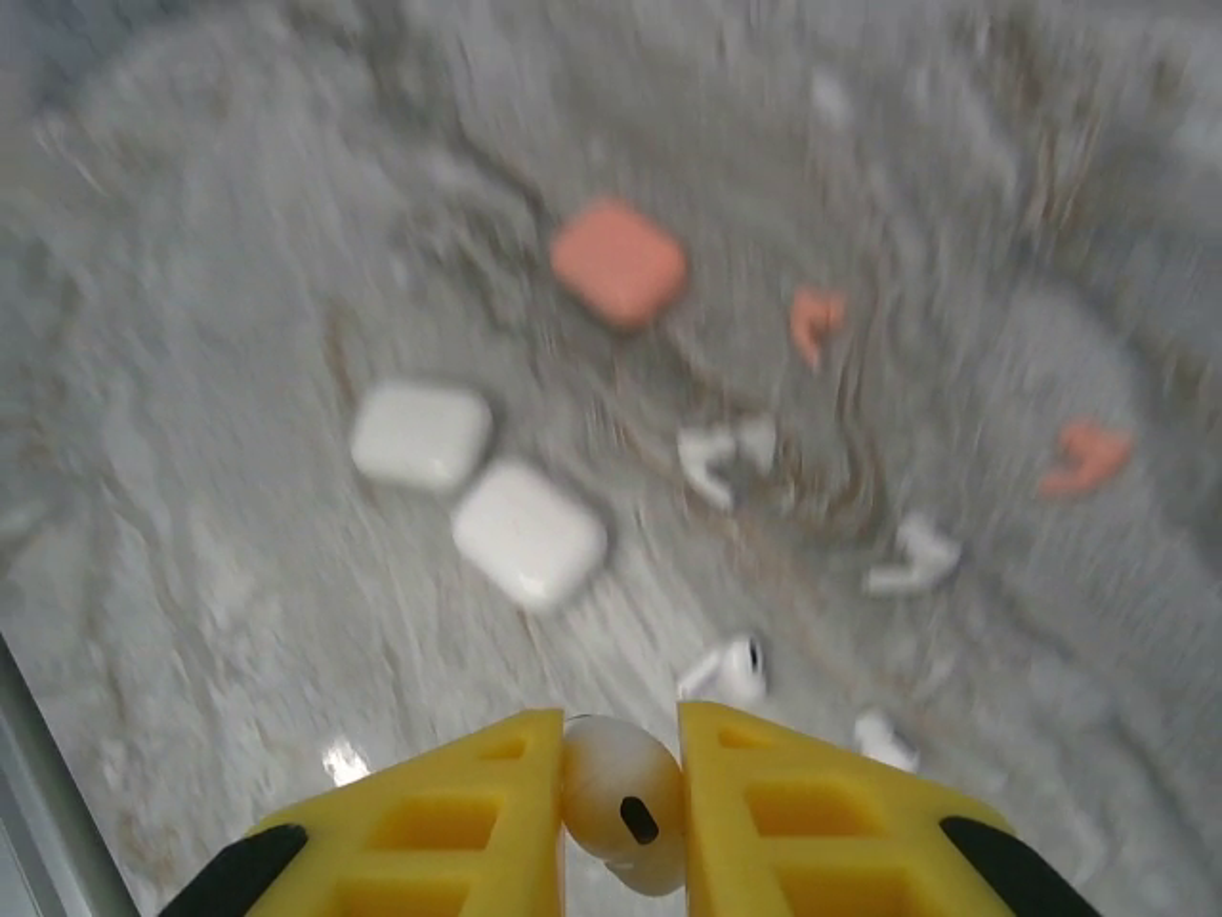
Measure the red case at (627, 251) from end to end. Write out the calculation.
True size ≈ 4.7 cm
Edges: (585, 305), (651, 221)
Size in pixels = √((651 − 585)² + (305 − 221)²) = 107 px
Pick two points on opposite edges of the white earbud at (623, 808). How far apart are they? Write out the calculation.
True size ≈ 1.8 cm
Edges: (623, 721), (623, 881)
Size in pixels = 881 − 721 = 160 px
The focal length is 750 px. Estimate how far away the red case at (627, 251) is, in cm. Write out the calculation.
Distance = focal length × true size / size in pixels = 750 × 4.7 / 107 = 32.9 cm
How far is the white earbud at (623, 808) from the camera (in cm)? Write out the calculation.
Distance = focal length × true size / size in pixels = 750 × 1.8 / 160 = 8.4 cm
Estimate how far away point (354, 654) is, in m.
0.299
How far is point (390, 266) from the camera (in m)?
0.377
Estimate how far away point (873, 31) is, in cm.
36.1
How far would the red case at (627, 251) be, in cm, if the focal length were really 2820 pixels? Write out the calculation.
Distance = focal length × true size / size in pixels = 2820 × 4.7 / 107 = 123.9 cm
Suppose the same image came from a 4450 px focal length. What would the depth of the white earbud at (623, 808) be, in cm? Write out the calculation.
Distance = focal length × true size / size in pixels = 4450 × 1.8 / 160 = 50.1 cm
